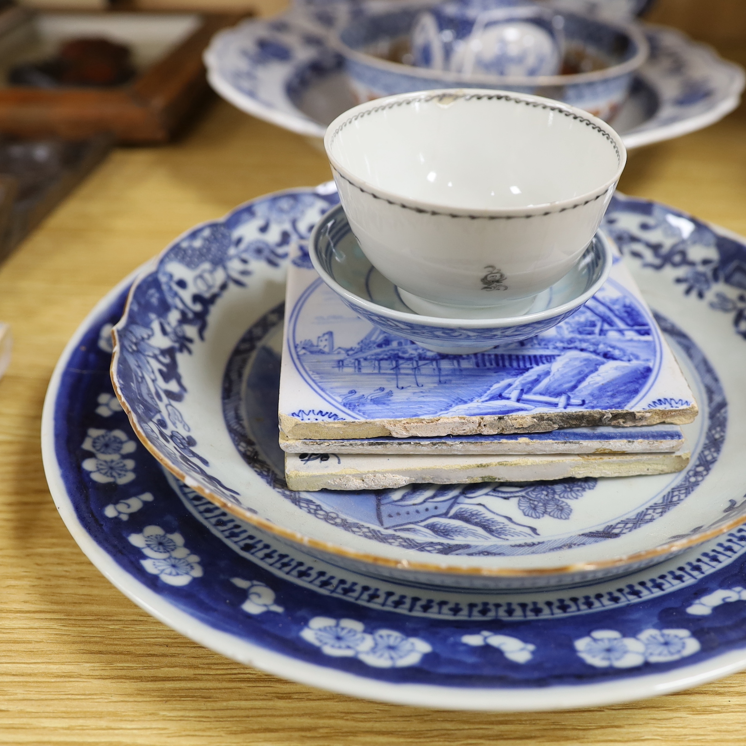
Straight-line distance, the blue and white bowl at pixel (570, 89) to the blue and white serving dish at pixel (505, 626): three hundred twenty-four millimetres.
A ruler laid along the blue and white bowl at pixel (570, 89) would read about one hundred fifty-six millimetres.
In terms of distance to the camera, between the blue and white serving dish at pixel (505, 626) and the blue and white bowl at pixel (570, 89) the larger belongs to the blue and white bowl.
